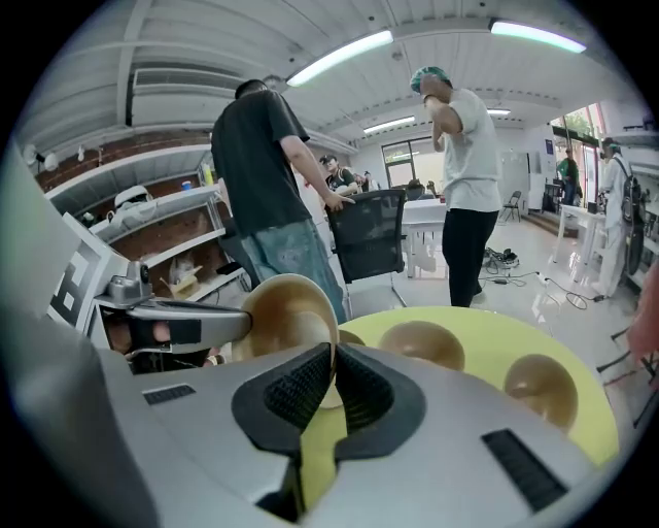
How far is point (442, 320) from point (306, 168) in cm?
70.1

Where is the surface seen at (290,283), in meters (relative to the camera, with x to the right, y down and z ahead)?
(-0.041, 0.015, 0.145)

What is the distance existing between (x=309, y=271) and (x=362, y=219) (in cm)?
47.3

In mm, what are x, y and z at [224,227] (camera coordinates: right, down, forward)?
(-972, -351, 1204)

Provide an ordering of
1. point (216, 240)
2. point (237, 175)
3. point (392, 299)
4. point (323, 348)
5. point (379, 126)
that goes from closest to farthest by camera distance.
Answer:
1. point (323, 348)
2. point (237, 175)
3. point (392, 299)
4. point (216, 240)
5. point (379, 126)

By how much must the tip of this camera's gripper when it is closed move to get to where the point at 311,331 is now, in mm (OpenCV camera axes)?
(-15, 10, 38)

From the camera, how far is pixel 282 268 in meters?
0.675

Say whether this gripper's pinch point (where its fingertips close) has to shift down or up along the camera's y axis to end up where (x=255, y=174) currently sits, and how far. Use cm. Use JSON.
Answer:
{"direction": "up", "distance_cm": 42.4}

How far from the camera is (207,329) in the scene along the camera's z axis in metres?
0.102

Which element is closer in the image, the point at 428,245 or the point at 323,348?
the point at 323,348

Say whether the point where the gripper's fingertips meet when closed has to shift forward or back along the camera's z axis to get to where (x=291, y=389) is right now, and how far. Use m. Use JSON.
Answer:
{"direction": "back", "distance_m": 0.042}

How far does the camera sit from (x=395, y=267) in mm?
1099

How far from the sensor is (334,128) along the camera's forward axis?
297.6 cm

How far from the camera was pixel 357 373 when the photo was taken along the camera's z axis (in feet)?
0.259

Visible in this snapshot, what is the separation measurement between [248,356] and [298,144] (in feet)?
2.320

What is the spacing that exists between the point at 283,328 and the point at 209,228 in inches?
86.92

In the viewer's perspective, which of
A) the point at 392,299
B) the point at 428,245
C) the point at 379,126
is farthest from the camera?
the point at 379,126

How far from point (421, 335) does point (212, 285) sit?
1623 mm

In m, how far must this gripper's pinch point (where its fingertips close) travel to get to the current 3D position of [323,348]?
0.008

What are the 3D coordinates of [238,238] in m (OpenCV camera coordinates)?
(-0.860, -0.252, 1.263)

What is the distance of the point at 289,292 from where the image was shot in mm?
148

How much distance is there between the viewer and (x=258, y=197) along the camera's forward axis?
56.3cm

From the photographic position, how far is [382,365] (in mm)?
71

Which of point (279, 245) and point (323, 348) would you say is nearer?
point (323, 348)

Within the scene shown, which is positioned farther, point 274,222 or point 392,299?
point 392,299

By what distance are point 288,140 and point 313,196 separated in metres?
1.993

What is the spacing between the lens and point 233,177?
53.0 centimetres
